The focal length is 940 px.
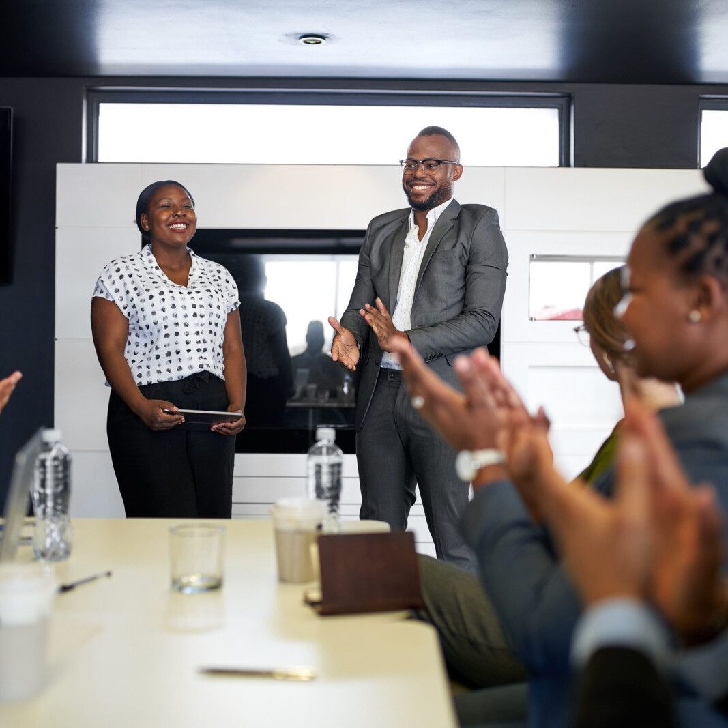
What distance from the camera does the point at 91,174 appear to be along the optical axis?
4.39m

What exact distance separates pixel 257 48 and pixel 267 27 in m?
0.31

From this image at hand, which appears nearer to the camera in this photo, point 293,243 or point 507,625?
point 507,625

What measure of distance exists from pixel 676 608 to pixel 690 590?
2cm

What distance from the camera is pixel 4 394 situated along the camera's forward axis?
78.4 inches

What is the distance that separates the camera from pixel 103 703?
3.12 ft

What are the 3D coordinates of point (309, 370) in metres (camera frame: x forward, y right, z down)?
(4.41, -0.26, 0.03)

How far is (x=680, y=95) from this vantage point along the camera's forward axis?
506 cm

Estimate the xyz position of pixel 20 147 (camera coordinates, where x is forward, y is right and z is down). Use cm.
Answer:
(502, -183, -116)

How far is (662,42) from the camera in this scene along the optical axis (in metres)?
4.35

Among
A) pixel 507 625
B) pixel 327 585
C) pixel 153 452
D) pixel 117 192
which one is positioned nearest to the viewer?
pixel 507 625

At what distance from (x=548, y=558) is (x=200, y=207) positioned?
12.0 ft

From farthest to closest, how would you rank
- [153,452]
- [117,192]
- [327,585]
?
[117,192] > [153,452] > [327,585]

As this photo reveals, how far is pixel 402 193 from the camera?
440cm

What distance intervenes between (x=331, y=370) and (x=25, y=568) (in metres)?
3.45

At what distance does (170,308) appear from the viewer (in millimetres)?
2926

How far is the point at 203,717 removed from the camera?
36.3 inches

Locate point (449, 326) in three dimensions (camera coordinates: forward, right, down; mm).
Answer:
(2854, 259, -114)

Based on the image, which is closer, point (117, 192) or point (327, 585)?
point (327, 585)

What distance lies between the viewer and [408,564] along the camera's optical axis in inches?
51.3

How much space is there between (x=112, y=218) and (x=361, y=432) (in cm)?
206

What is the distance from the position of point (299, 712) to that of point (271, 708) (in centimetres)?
3

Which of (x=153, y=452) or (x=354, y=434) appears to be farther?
(x=354, y=434)
